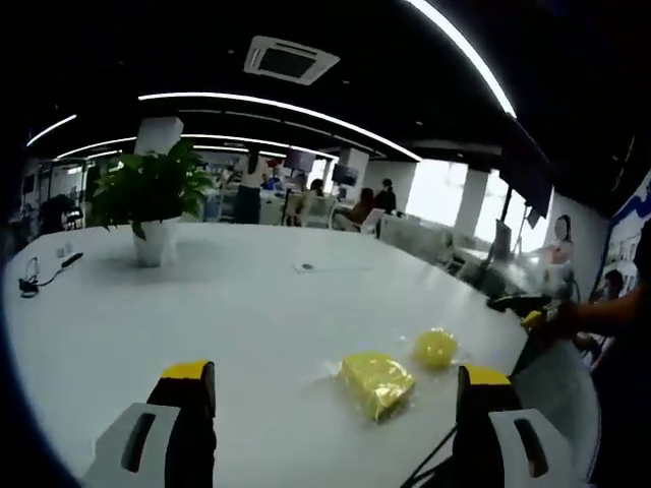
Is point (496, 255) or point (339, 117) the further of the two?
point (339, 117)

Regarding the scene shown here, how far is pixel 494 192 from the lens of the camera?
3.63 m

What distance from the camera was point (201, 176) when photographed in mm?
485

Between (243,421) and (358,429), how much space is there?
0.437 ft

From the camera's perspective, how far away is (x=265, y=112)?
12.560ft

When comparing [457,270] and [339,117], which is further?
[339,117]

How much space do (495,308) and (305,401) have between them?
0.77m

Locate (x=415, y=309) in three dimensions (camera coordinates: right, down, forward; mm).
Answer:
(208, 116, 535)

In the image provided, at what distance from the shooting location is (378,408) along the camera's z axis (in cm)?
20.0

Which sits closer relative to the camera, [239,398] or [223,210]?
[239,398]

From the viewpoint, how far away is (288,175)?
352.5 centimetres

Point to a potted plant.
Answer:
(151, 198)

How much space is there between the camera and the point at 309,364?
0.29 meters

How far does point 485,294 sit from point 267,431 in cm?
96.4

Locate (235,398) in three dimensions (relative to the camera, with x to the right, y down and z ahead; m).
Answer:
(-0.122, 0.161, 0.204)

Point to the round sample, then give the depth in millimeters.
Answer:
(435,349), 319 millimeters

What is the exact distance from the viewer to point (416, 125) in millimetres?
3455

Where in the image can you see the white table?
(255, 295)

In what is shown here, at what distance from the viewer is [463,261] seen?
2153mm

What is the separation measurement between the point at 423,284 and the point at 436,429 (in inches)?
23.37

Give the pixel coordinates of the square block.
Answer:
(377, 382)
